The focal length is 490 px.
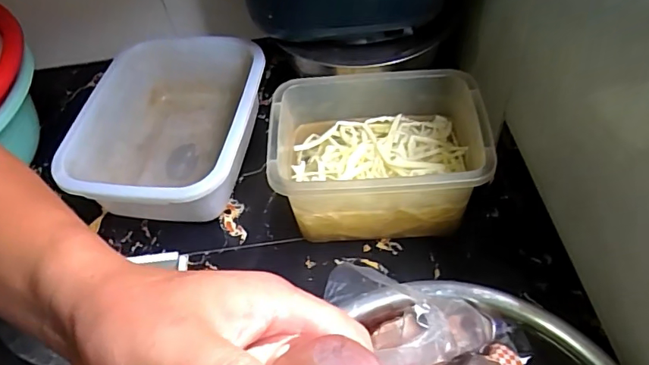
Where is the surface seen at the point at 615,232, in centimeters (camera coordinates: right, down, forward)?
(27.9, 4.8, 47.1)

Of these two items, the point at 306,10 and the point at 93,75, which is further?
the point at 93,75

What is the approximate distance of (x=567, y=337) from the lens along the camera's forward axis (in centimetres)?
43.6

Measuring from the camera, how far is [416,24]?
1.925 feet

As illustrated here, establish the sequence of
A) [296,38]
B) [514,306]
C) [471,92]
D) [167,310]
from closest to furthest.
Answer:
1. [167,310]
2. [514,306]
3. [471,92]
4. [296,38]

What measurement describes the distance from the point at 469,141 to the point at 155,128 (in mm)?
491

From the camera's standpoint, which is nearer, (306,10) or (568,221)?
(568,221)

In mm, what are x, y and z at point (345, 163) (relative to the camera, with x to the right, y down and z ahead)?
(26, -24, 622)

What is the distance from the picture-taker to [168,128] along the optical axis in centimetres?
79.2

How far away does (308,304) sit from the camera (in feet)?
0.659

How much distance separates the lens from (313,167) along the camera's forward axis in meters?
0.633

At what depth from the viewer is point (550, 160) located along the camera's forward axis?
20.77 inches

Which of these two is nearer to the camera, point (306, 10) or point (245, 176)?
point (306, 10)

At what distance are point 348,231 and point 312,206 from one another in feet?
0.239

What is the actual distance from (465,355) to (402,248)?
0.203 meters

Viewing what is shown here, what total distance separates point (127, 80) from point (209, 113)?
0.457ft

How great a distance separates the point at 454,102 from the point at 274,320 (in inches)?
18.01

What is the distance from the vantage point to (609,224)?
18.75 inches

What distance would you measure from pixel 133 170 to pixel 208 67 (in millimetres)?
203

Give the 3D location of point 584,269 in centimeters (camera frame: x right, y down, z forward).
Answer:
(25.7, 8.6, 48.4)

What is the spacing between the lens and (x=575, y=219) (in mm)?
502

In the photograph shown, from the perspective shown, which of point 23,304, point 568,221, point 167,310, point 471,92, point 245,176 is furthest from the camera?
point 245,176

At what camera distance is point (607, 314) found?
0.459 meters
